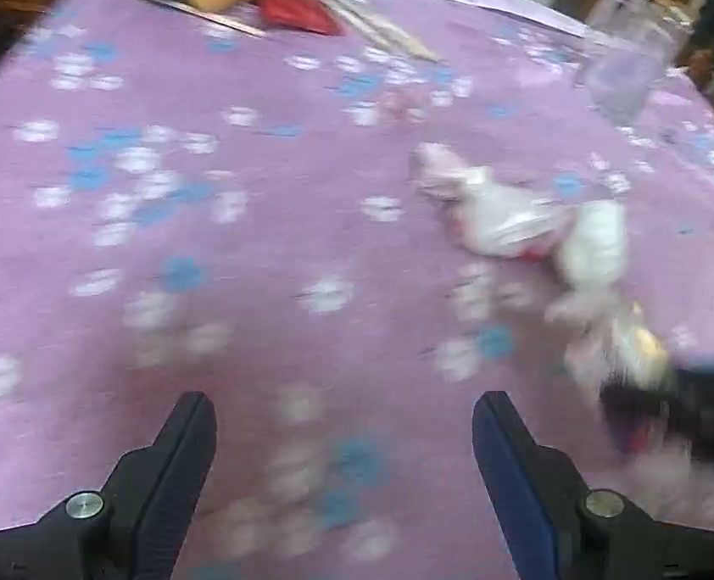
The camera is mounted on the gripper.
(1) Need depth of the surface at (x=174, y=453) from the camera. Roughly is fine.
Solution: The range from the camera to the surface at (x=174, y=453) is 9 cm.
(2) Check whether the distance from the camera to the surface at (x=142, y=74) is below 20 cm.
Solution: Nope.
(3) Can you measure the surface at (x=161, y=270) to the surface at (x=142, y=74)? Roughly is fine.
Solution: Taking depth into account, the surface at (x=161, y=270) and the surface at (x=142, y=74) are 19 cm apart.
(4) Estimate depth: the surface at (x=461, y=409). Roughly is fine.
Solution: The camera sees the surface at (x=461, y=409) at a depth of 28 cm.
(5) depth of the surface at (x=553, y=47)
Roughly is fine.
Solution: The camera sees the surface at (x=553, y=47) at a depth of 61 cm.
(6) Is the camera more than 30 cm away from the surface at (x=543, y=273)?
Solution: Yep.
